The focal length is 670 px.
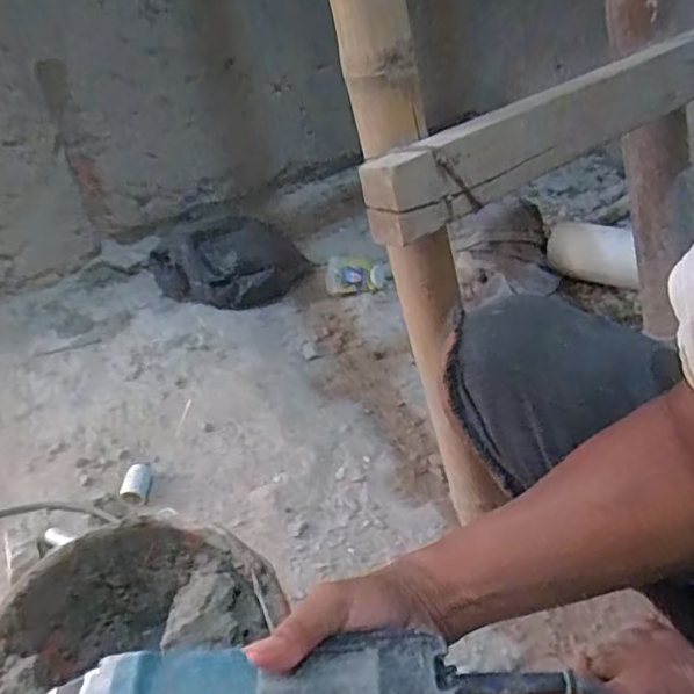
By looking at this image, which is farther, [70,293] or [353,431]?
[70,293]

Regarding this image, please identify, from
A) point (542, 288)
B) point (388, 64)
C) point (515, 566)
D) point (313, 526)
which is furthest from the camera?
point (542, 288)

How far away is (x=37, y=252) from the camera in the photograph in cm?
112.9

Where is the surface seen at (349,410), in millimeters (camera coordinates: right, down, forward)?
(4, 84, 896)

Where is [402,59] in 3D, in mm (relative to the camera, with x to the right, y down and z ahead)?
(39, -206, 481)

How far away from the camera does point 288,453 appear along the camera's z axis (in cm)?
82.1

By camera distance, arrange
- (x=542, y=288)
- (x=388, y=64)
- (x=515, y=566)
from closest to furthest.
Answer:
1. (x=515, y=566)
2. (x=388, y=64)
3. (x=542, y=288)

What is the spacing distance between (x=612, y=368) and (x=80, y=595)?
0.476 meters

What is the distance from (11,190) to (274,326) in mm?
470

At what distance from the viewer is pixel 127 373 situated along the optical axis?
97.9cm

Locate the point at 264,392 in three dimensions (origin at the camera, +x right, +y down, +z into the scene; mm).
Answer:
(-114, 63, 921)

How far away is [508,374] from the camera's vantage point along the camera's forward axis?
1.497 feet

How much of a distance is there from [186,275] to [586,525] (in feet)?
2.679

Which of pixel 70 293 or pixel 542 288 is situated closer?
pixel 542 288

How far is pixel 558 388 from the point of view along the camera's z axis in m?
0.452

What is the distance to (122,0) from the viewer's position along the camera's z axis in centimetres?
103.0

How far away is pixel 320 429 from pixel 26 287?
2.023ft

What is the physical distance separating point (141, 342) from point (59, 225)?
286mm

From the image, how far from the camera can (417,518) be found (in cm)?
75.1

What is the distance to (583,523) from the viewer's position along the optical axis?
0.392m

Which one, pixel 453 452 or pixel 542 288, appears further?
pixel 542 288

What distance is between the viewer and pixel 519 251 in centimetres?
100.6
